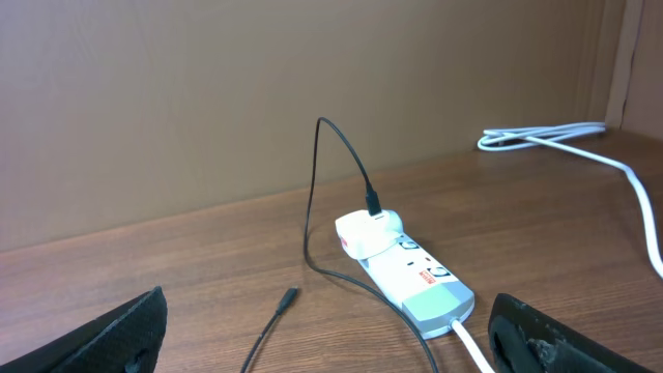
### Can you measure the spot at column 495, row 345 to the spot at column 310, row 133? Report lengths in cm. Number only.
53.7

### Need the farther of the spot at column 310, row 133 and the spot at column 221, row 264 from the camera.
spot at column 310, row 133

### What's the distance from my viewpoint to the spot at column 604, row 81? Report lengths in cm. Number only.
59.5

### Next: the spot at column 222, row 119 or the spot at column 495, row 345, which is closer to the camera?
spot at column 495, row 345

